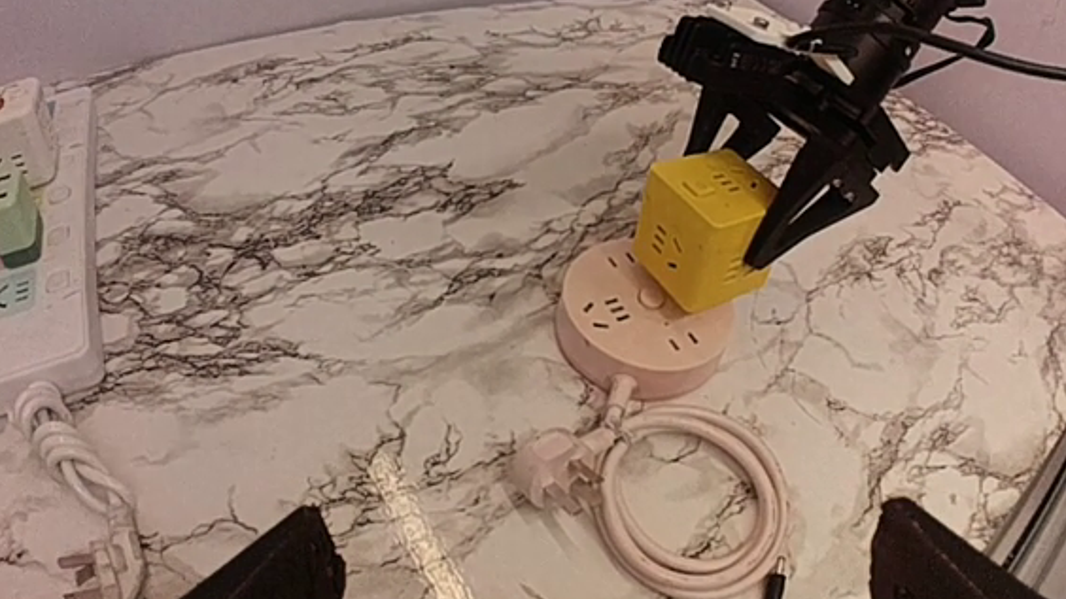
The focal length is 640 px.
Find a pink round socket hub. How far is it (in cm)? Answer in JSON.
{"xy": [620, 325], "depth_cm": 33.8}
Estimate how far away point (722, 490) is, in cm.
30.0
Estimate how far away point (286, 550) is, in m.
0.077
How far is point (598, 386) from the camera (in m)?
0.337
